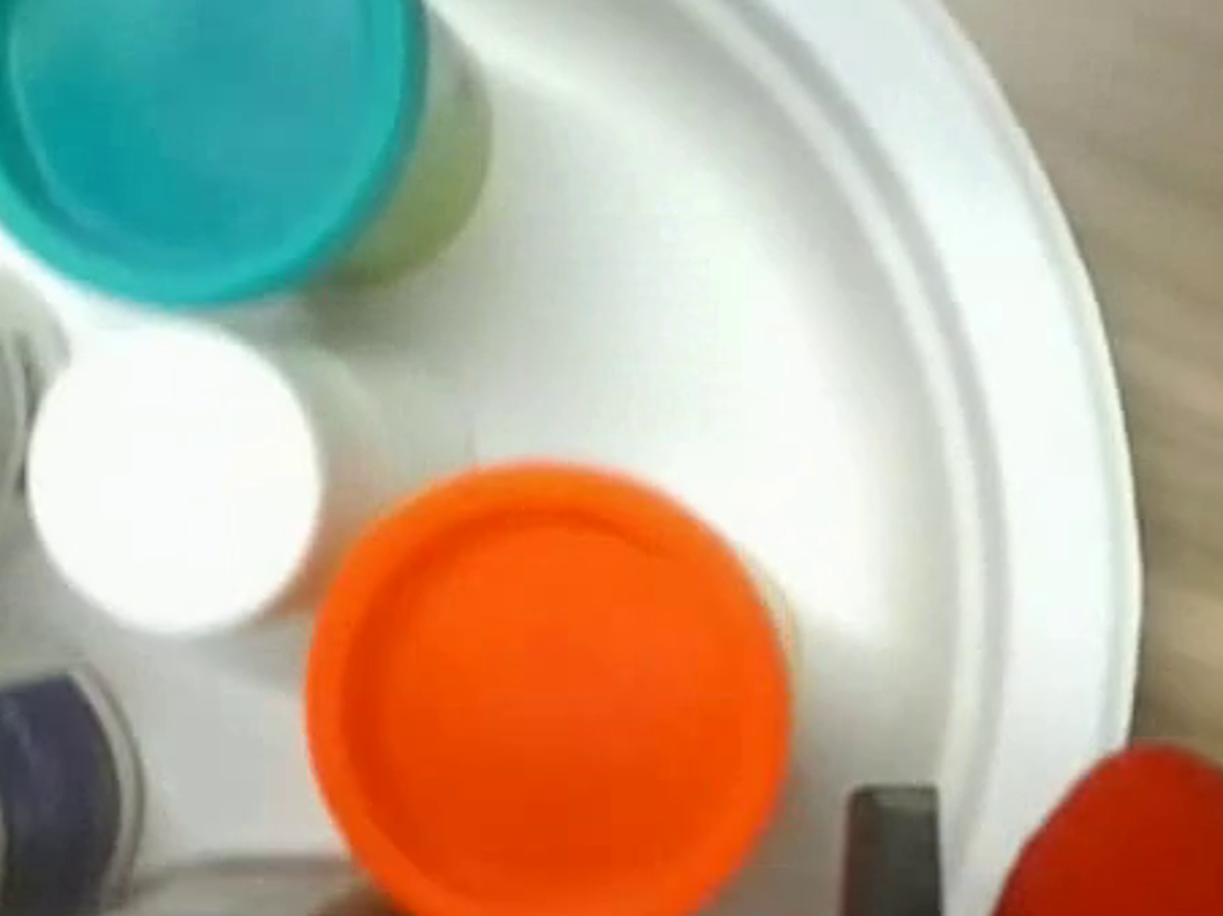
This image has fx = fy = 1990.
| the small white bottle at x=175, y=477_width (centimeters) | 3.5 |
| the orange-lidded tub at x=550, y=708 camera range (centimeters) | 20.7 |
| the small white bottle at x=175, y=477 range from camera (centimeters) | 20.5 |
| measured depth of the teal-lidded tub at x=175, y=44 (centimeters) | 20.5 |
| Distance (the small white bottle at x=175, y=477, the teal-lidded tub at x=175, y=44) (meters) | 0.044 |
